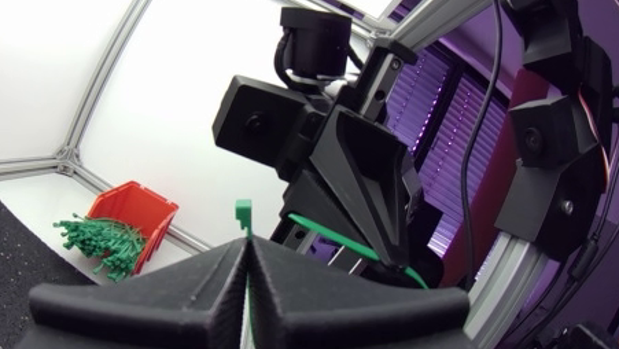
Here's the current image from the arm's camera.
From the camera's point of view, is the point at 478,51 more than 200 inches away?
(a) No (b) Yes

(a) No

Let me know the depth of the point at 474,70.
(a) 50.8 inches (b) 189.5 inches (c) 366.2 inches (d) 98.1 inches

(d) 98.1 inches

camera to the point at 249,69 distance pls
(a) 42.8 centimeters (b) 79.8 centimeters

(b) 79.8 centimeters

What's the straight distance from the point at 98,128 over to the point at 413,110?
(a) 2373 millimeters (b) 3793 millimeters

(a) 2373 millimeters

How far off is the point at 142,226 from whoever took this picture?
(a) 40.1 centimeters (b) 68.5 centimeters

(b) 68.5 centimeters

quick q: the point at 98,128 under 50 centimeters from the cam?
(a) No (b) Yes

(a) No

